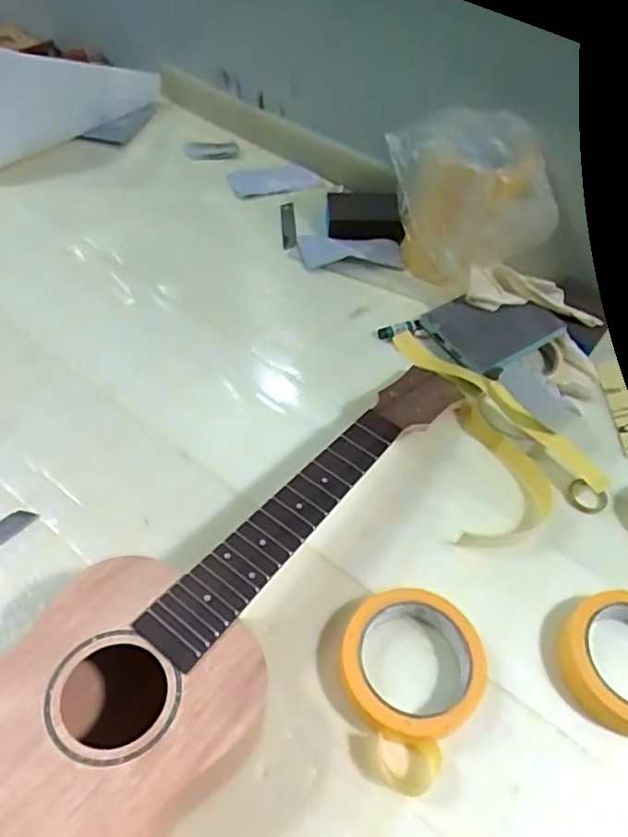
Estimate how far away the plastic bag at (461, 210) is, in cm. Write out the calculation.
Edges: (459, 105), (459, 293)
Physical size ≈ 19.9 cm
Size in the image = 293 - 105 = 188 px
Focal length ≈ 620 px
Distance = focal length · physical size / size in the image = 620 · 19.9 / 188 = 65.6 cm
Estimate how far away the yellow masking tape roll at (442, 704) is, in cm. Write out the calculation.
Edges: (413, 588), (413, 795)
Physical size ≈ 14.0 cm
Size in the image = 795 - 588 = 207 px
Distance = focal length · physical size / size in the image = 620 · 14.0 / 207 = 41.9 cm
